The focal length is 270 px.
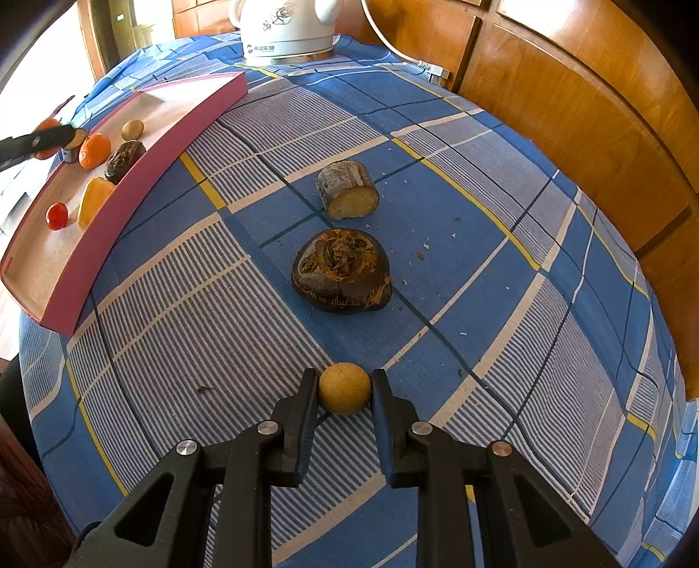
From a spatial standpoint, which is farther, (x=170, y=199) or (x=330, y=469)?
(x=170, y=199)

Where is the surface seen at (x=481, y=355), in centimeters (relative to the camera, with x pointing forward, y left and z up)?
(13.7, -7.8, -2.9)

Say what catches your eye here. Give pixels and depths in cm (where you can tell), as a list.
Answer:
- small yellow-brown round fruit [344,388]: 10.3 cm
- dark brown shrivelled fruit [342,276]: 12.2 cm
- yellow wedge [94,198]
- blue checked tablecloth [481,271]: 15.9 cm

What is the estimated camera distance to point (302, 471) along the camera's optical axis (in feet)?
0.22

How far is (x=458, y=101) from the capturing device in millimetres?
264

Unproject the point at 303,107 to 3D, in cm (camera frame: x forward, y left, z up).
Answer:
(21.0, 4.0, 19.5)

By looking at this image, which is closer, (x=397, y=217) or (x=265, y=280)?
(x=265, y=280)

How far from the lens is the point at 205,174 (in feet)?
0.54

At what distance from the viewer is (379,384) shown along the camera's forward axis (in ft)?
0.34

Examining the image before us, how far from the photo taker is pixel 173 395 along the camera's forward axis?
109mm

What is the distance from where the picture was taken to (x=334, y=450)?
0.365ft

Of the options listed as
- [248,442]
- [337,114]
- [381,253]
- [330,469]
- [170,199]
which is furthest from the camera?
[337,114]

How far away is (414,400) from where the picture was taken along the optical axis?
12.5 centimetres

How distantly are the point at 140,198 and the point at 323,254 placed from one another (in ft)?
0.50

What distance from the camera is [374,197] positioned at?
147mm

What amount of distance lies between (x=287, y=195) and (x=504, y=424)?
0.20 m

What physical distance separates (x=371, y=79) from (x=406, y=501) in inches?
16.22

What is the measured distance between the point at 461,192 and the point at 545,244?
0.09 m
